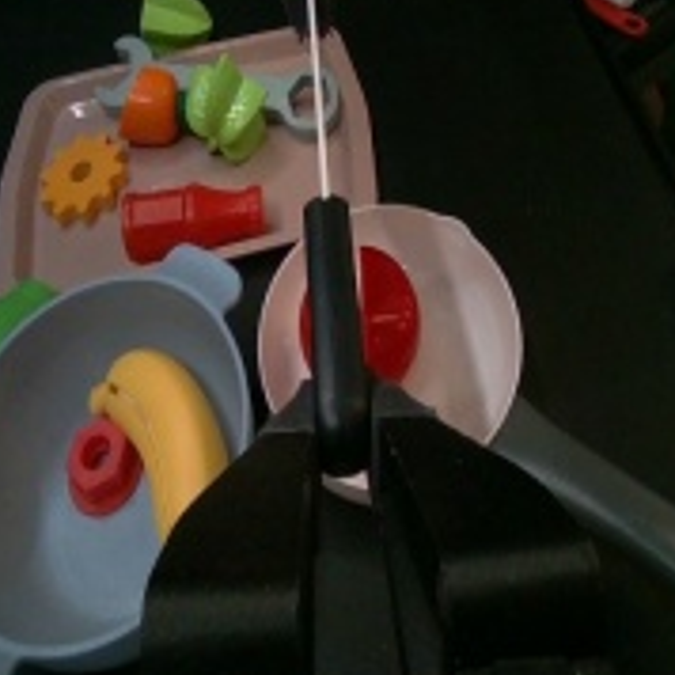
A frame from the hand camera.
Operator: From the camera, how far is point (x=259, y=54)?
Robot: 39.1cm
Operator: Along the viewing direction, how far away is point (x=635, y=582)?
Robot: 23.3cm
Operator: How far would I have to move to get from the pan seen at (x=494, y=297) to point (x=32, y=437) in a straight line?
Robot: 20.5cm
